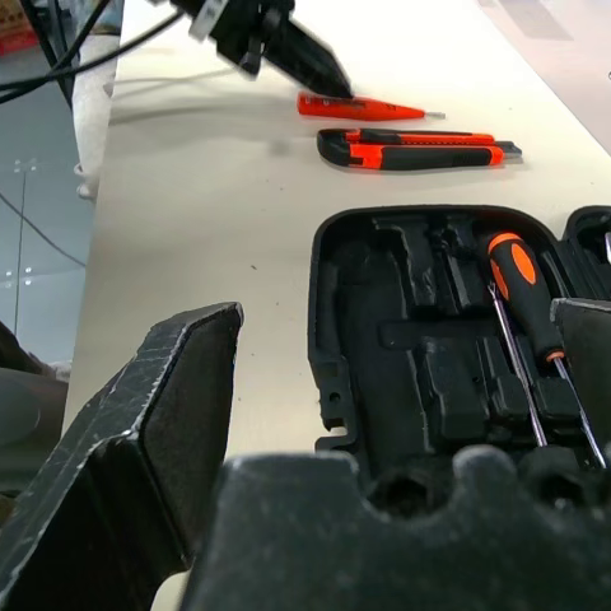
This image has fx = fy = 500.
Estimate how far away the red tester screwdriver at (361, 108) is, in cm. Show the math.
True size ~ 12.6 cm
Edge pixels: (297, 103), (445, 115)
Size in pixels = sqrt((445 - 297)**2 + (115 - 103)**2) = 148 px
Depth = focal length * true size / size in pixels = 500 * 12.6 / 148 = 42.6 cm
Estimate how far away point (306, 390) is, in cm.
24.1
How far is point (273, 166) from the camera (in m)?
0.355
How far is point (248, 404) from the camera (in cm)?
23.3
